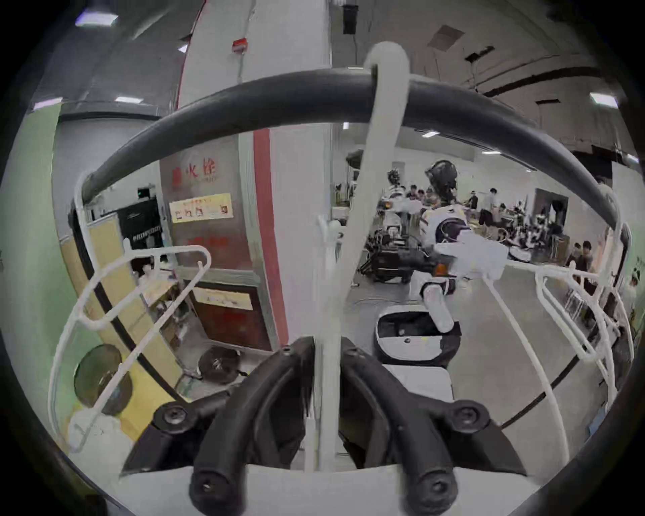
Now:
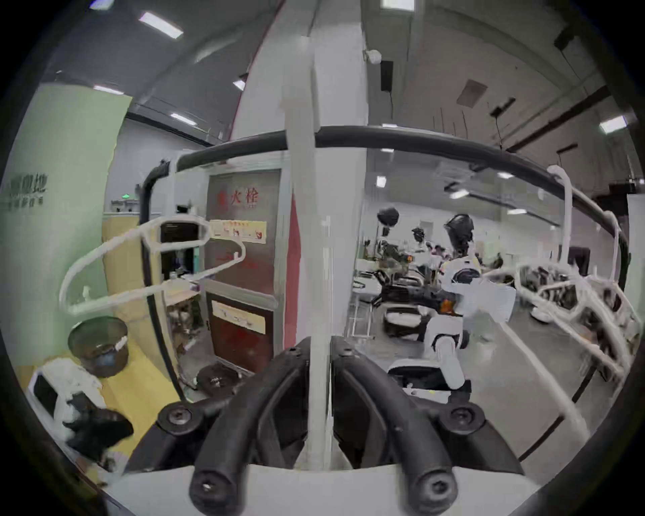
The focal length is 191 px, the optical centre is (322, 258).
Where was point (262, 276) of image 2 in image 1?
[236, 252]
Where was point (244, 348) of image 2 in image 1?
[235, 327]
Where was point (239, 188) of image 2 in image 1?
[193, 160]
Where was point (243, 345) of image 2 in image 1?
[234, 324]
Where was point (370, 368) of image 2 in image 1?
on the gripper
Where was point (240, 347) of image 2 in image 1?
[231, 328]
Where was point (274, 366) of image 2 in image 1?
on the gripper
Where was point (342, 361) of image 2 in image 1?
on the gripper
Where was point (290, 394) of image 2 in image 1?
on the gripper
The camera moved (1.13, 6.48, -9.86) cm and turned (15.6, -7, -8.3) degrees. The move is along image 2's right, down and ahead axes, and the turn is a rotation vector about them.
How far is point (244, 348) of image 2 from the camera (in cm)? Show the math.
Match in image 1: (235, 327)
Lens distortion: too large to triangulate
Depth ≈ 108.1 cm
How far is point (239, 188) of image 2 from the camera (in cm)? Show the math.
Match in image 1: (193, 160)
Lens distortion: too large to triangulate
Depth ≈ 99.1 cm
